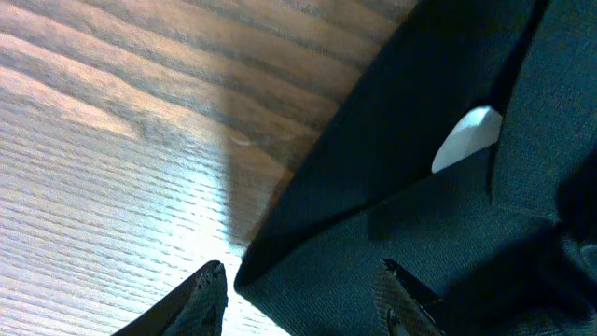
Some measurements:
Do you know how far the fingertips are from the white tag at (473, 135), in m?
Answer:
0.077 metres.
